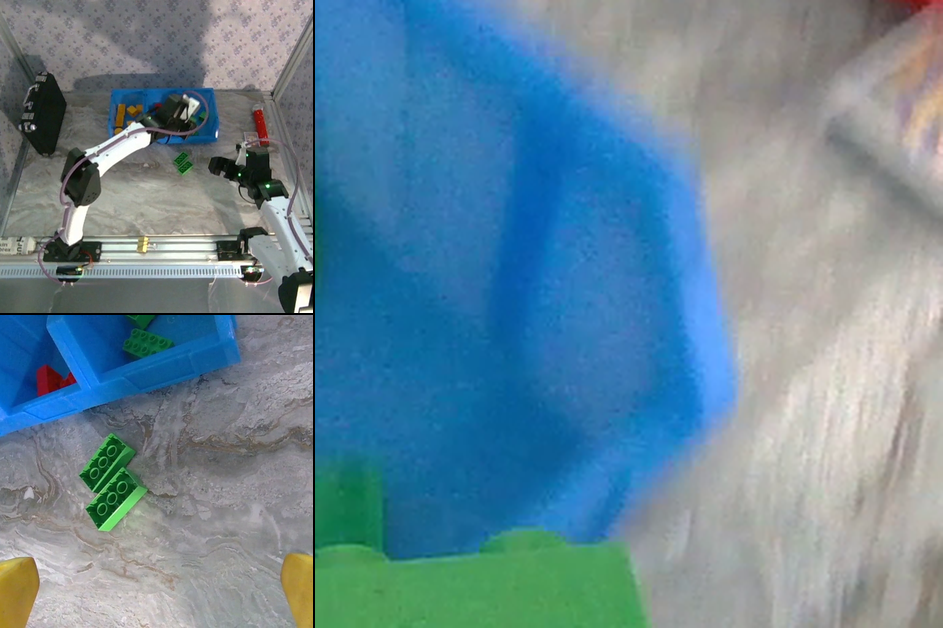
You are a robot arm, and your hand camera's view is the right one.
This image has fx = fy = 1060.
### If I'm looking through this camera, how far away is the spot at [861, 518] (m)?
Around 0.325 m.

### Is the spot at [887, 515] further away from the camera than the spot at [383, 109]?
yes

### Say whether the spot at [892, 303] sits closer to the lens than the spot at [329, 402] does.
no

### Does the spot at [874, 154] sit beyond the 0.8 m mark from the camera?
no

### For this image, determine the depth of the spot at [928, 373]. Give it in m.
0.356 m from the camera.

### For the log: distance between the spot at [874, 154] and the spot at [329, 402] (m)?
0.202 m

